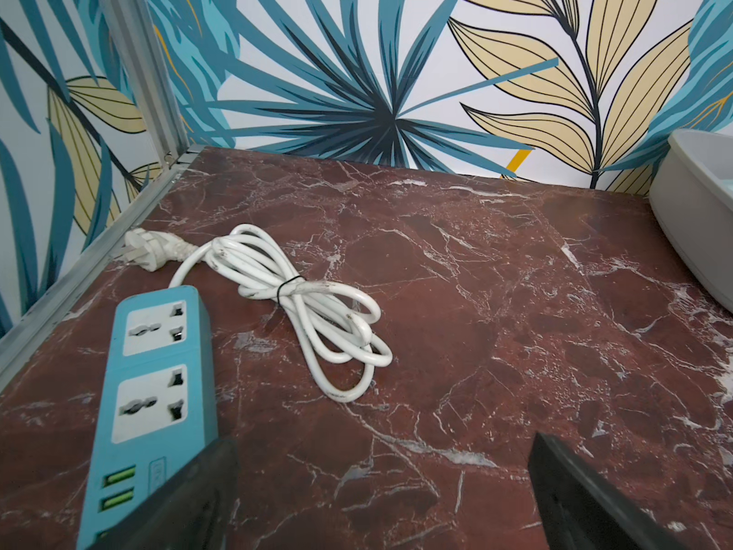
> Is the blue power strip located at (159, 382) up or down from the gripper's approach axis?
down
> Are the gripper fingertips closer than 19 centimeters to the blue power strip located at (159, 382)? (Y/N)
Y
